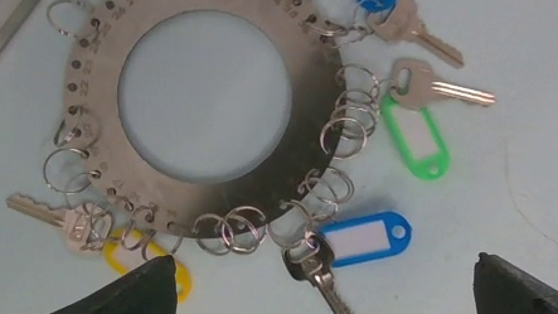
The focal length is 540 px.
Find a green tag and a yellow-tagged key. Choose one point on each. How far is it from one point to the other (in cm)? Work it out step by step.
Green tag: at (413, 127), depth ≈ 27.1 cm
Yellow-tagged key: at (116, 252), depth ≈ 26.6 cm
Offset across the image ≈ 16.0 cm
Depth offset = 27.1 - 26.6 = 0.5 cm
Distance = sqrt(offset across the image^2 + depth offset^2) = sqrt(16.0^2 + 0.5^2) = 16.0 cm
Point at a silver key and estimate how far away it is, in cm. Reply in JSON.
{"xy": [402, 27], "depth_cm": 27.2}
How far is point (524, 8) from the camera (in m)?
0.275
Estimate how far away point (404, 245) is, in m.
0.262
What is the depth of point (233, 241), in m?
0.266
